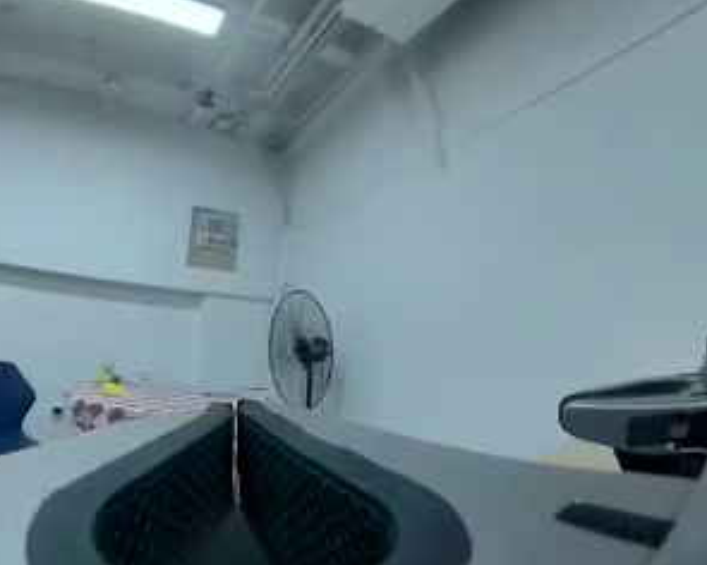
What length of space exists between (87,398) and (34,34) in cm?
273.5

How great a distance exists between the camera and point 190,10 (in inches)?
58.12

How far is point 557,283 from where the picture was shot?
1603mm

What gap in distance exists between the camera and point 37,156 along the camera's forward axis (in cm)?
194.8

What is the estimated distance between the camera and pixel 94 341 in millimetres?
2266

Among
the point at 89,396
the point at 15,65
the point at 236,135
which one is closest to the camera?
the point at 89,396

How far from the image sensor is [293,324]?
2463mm

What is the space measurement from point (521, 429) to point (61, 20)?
379.6 centimetres

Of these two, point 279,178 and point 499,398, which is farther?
point 279,178

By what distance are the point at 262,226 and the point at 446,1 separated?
7.508 feet

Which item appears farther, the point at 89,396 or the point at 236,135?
the point at 236,135

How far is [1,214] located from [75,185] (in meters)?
0.631

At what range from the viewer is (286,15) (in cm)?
212.1

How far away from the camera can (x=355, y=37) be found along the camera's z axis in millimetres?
2459

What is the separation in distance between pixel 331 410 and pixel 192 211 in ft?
6.300

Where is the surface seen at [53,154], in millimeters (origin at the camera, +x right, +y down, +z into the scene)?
(-2270, -975, 2036)

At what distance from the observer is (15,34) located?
150.6 cm

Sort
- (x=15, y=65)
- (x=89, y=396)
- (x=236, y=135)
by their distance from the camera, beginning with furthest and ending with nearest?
(x=236, y=135) > (x=15, y=65) > (x=89, y=396)

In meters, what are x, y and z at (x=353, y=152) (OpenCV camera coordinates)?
(0.033, -0.969, 2.674)

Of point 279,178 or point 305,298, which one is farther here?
point 279,178

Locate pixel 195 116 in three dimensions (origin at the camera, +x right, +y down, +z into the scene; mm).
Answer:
(-1264, -1408, 2629)

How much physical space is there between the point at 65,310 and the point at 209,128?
206.6 cm

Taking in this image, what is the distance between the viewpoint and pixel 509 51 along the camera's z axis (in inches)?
69.51
